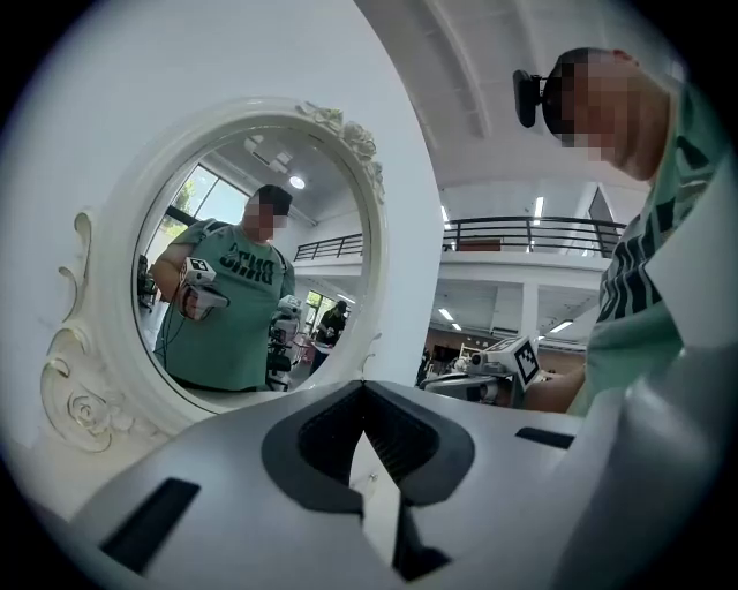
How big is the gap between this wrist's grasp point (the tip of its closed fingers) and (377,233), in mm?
406

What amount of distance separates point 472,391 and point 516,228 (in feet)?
12.949

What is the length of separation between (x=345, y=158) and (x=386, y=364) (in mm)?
608

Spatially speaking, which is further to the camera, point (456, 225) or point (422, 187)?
point (456, 225)

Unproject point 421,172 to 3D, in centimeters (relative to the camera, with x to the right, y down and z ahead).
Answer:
(26.2, -61.5, 74.2)

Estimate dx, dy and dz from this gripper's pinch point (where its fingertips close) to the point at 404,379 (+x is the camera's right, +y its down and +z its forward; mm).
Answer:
(151, 329, 620)

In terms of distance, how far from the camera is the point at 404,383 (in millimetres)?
735

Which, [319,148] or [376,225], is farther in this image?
[376,225]

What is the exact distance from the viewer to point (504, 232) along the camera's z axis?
285.9cm

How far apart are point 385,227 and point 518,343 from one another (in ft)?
1.306

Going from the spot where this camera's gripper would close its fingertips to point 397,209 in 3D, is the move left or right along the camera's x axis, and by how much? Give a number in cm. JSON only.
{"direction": "right", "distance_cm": 8.5}

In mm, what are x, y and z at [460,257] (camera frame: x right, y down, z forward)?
(1591, -654, 2774)

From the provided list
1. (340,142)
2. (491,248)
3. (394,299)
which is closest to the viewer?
(340,142)

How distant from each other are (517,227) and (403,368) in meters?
3.707

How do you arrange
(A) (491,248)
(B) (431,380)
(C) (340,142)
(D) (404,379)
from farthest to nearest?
(A) (491,248) → (D) (404,379) → (C) (340,142) → (B) (431,380)

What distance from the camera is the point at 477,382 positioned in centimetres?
19.3

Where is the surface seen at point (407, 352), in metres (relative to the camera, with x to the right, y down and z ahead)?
(0.166, 0.245, 0.716)

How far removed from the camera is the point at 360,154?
344 millimetres

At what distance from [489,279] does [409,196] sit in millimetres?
2518

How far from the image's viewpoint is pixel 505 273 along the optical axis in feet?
7.513

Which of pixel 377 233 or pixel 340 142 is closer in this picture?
pixel 340 142

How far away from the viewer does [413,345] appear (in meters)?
0.770

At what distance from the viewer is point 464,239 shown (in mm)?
3175

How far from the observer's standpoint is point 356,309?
0.466m

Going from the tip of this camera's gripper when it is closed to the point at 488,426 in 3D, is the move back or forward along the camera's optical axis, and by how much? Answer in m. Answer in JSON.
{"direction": "back", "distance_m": 0.068}

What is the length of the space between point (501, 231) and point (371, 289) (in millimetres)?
3844

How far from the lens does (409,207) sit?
2.037 ft
